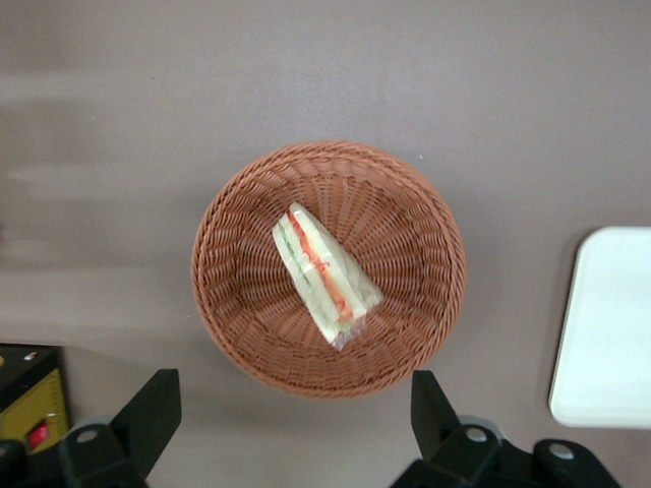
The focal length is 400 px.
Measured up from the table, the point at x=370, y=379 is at 4.7 cm.
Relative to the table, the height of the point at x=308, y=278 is 9.4 cm.
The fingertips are 31.1 cm off the table.
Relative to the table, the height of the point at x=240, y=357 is 5.3 cm.
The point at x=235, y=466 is 0.0 cm above the table.
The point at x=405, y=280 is 1.5 cm above the table.
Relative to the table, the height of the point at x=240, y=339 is 3.8 cm.
